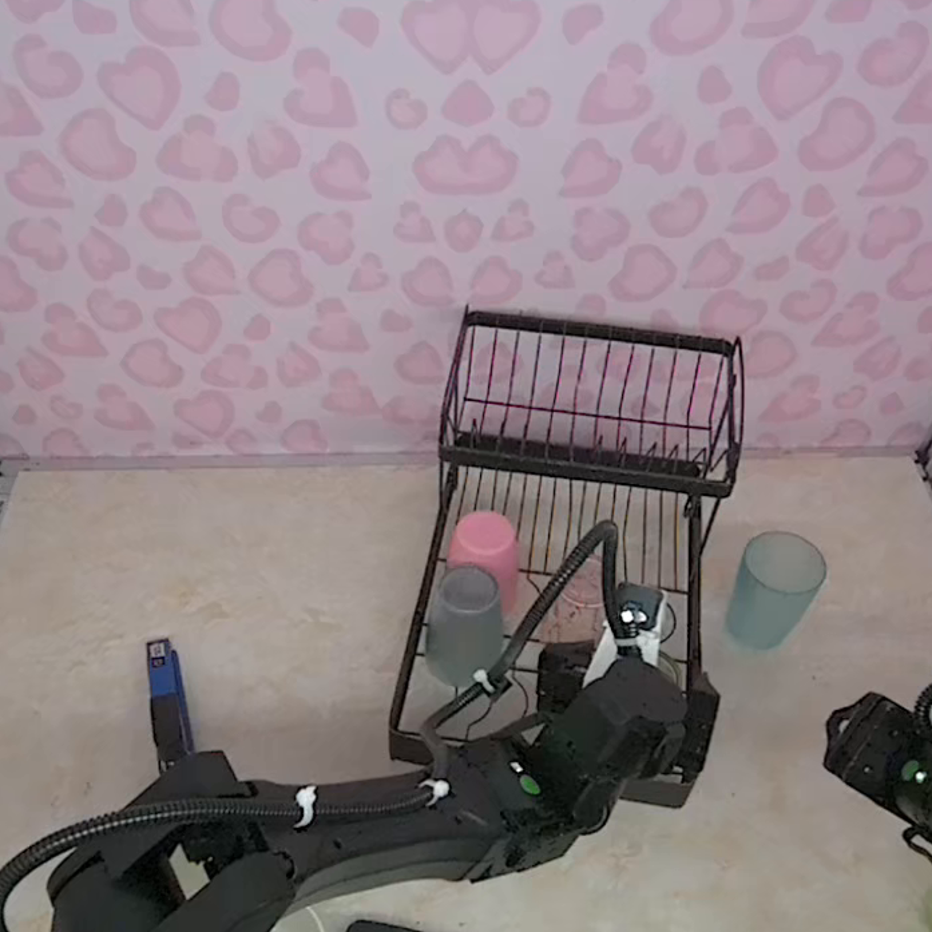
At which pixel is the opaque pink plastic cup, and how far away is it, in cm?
(487, 539), 98.9 cm
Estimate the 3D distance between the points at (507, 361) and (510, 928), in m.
0.663
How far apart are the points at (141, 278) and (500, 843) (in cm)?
73.8
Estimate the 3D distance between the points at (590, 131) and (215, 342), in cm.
46.0
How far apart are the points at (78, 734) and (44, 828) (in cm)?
9.8
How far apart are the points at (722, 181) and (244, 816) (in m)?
0.798
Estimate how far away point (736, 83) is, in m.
0.925
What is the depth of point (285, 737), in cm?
99.2
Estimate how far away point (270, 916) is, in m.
0.474
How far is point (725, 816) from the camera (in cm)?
93.8
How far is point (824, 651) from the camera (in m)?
1.049
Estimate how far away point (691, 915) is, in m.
0.879
